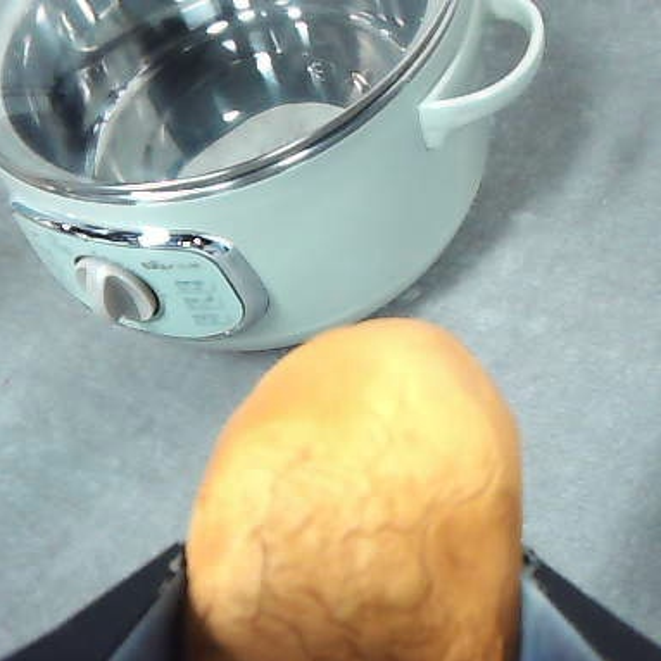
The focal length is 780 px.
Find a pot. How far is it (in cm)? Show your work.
Location: (309, 242)
Endpoints: (0, 175), (482, 175)
Span in the image = 482 - 0 = 482 px
True span ≈ 22.2 cm
Distance from the camera = focal length * true span / span in the image = 780 * 22.2 / 482 = 35.9 cm
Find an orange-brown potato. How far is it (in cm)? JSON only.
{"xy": [352, 518], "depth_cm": 9.7}
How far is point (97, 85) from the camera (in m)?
0.416
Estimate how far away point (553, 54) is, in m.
0.481
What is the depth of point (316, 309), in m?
0.376
